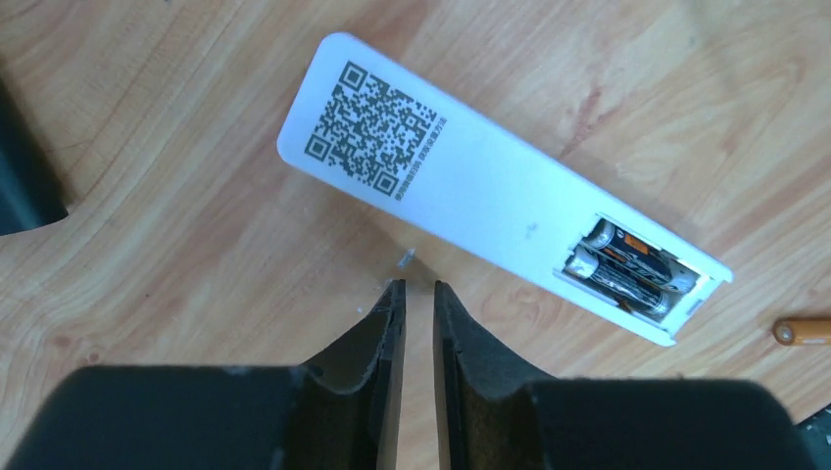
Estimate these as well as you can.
I need the width of the white remote at (x=471, y=187).
(A) 34 mm
(B) 57 mm
A

